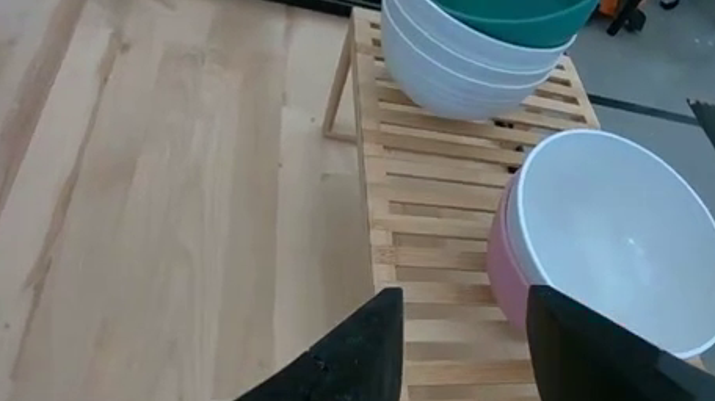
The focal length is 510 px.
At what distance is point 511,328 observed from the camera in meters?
0.329

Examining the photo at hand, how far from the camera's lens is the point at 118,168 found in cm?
53.0

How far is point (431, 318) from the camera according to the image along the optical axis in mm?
321

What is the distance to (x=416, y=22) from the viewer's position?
35.7 centimetres

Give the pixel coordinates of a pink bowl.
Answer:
(515, 273)

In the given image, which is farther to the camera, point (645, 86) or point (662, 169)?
point (645, 86)

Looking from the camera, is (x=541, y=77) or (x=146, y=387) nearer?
(x=541, y=77)

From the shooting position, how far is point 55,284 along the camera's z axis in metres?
0.448

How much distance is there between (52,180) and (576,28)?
476 millimetres

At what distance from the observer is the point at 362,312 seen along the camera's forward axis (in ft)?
0.295

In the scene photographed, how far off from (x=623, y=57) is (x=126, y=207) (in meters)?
2.868

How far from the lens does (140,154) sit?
546mm

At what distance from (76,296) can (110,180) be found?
12.3cm

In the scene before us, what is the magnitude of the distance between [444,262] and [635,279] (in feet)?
0.421

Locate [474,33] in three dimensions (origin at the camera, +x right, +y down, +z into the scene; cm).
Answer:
(7.9, -11.1, 33.6)

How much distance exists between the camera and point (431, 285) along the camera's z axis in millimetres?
336

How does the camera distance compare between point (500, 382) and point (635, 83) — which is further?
point (635, 83)

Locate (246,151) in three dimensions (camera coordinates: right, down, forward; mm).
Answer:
(-120, -54, 581)
